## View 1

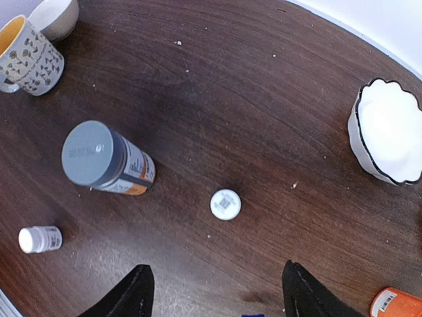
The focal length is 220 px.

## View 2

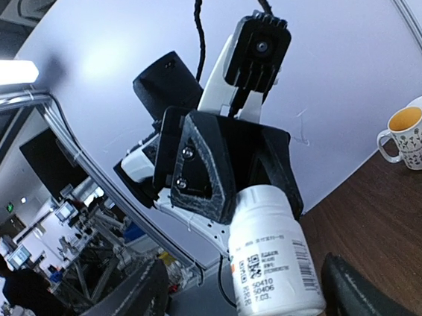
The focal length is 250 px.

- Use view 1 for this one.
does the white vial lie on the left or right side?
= left
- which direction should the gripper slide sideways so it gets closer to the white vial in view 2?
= right
